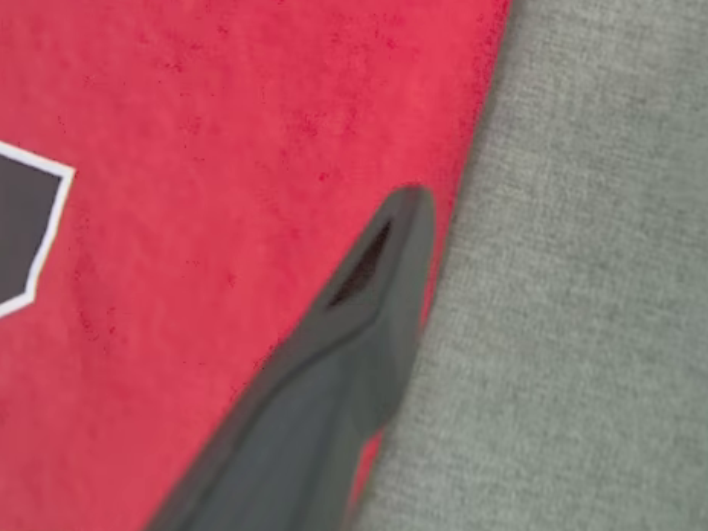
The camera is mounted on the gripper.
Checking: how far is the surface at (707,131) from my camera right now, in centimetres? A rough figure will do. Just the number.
16
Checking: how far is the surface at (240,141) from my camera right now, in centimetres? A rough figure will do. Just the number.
19
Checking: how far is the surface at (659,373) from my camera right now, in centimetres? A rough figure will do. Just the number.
17
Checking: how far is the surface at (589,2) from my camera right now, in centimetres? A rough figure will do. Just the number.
16
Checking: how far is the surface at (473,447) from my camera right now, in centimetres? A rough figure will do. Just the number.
18
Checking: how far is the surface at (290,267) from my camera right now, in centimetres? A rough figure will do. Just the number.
19
